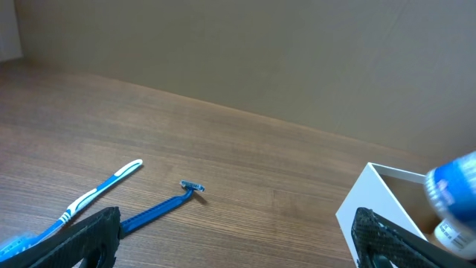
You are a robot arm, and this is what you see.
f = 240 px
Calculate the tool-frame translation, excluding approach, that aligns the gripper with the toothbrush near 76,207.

left 18.0 centimeters; down 11.8 centimeters

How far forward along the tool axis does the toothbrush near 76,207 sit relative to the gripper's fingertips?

13.2 centimeters

